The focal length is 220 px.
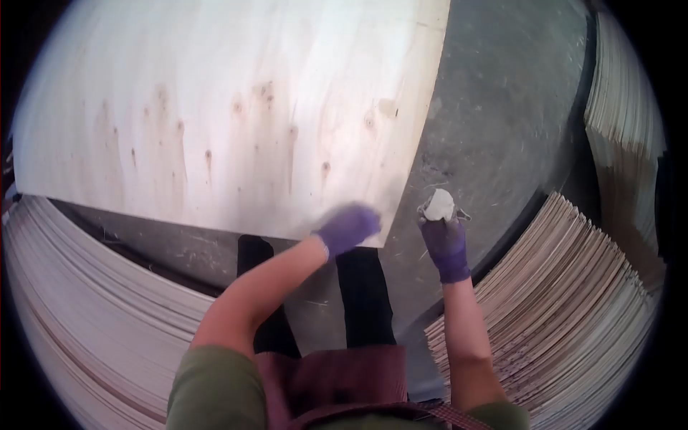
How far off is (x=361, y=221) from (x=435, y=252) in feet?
0.522

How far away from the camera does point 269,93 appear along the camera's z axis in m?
0.345

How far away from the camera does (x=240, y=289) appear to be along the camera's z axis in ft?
0.842

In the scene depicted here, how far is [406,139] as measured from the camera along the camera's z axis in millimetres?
415

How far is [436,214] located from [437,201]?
2.2 cm

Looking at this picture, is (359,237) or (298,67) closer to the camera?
(298,67)

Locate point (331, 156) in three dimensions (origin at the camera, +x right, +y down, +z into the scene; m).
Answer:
(-0.011, -0.101, 0.424)

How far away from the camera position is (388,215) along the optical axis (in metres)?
0.504

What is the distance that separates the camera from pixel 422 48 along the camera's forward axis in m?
0.314

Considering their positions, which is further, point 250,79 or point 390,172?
point 390,172

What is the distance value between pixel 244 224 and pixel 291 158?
20.0 centimetres

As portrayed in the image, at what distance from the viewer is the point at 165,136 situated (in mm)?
355

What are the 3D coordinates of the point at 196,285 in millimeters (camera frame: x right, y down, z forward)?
(-805, 438, 1022)

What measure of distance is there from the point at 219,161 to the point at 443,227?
44.8cm

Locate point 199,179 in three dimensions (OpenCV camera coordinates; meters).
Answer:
(-0.303, -0.064, 0.414)

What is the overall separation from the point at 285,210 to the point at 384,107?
0.298 metres

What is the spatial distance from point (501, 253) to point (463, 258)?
1170mm

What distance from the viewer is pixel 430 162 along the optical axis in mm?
777

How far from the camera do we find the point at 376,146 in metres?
0.420

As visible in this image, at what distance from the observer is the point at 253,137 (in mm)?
387

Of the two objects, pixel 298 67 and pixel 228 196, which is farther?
pixel 228 196
